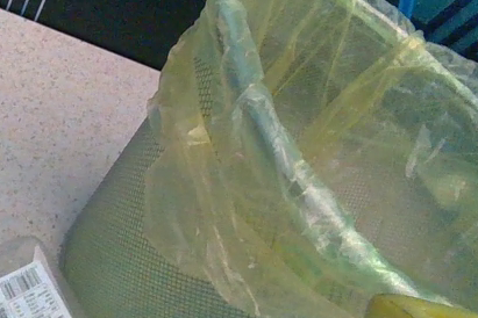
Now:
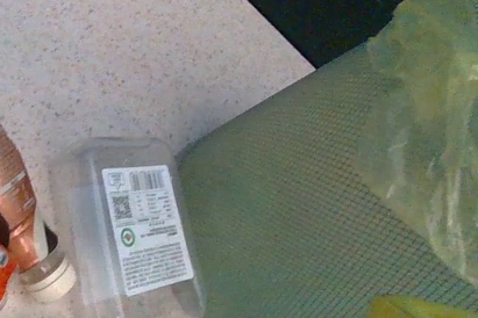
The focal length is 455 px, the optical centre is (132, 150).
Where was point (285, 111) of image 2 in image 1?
[117, 179]
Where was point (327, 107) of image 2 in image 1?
[137, 172]
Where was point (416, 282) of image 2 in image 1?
out of view
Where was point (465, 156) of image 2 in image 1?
[215, 211]
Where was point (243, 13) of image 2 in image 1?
[105, 63]
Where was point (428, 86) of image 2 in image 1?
[172, 153]
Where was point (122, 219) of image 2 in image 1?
out of view
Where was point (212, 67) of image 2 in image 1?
[84, 130]
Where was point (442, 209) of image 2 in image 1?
[218, 263]
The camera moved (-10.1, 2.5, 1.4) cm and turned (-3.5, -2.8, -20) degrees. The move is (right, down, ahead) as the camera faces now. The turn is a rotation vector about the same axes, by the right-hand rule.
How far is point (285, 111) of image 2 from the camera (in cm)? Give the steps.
In image 1: (117, 179)
Lens distortion: small
Corrected for the turn = (117, 179) rotated by (3.5, 2.8, 20) degrees = (135, 149)
Disparity in x = 135 − 285 = -150 px
Pixels from centre = 135 − 132 = 3 px
Depth = (focal length × move right − pixels from centre × move ahead) / disparity = (455 × (-10.1) − 3 × 1.4) / (-150) = (-4595.5 − 4.2) / (-150) = -4599.7 / (-150) = 30.7 cm
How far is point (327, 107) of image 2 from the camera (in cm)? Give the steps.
In image 1: (137, 172)
Lens distortion: small
Corrected for the turn = (137, 172) rotated by (3.5, 2.8, 20) degrees = (156, 149)
Disparity in x = 156 − 327 = -171 px
Pixels from centre = 156 − 132 = 24 px
Depth = (focal length × move right − pixels from centre × move ahead) / disparity = (455 × (-10.1) − 24 × 1.4) / (-171) = (-4595.5 − 33.6) / (-171) = -4629.1 / (-171) = 27.1 cm
